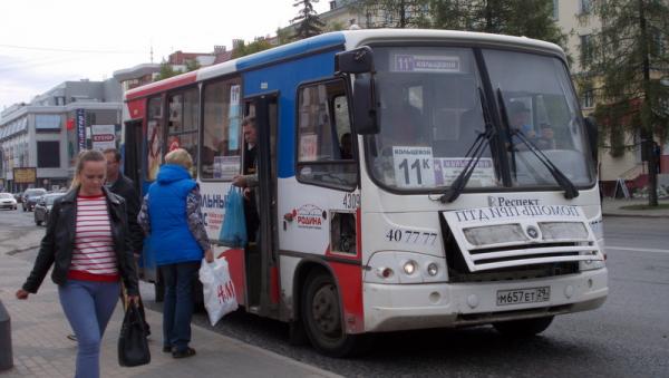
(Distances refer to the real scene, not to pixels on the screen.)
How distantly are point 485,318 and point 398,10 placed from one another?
1323 inches

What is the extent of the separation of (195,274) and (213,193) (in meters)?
1.98

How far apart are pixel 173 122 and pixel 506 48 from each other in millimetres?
4669

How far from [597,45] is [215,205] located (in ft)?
89.8

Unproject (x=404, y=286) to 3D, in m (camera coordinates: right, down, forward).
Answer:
(0.54, 0.75, 6.69)

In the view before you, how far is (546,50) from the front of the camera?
7.98m

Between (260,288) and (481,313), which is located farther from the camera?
(260,288)

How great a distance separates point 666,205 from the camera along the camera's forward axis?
33.7 meters

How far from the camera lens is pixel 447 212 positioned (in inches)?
269

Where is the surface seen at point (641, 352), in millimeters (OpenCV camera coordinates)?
(2667, 1423, 7508)

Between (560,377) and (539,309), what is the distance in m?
0.62

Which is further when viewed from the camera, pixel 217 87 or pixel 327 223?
pixel 217 87

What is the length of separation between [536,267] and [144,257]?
5.79 metres

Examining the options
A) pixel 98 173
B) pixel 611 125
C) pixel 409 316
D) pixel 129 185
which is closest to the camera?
pixel 98 173

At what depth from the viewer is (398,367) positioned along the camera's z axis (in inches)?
287

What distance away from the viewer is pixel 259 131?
846cm

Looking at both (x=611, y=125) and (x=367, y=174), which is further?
(x=611, y=125)

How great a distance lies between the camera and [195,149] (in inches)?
394

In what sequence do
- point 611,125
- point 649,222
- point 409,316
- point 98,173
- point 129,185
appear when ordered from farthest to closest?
point 611,125 → point 649,222 → point 129,185 → point 409,316 → point 98,173

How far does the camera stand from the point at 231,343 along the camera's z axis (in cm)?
792

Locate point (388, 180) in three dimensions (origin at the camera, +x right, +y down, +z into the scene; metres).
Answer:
(0.43, -0.07, 6.86)

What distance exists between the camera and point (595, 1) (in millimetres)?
34375

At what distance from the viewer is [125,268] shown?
17.8ft
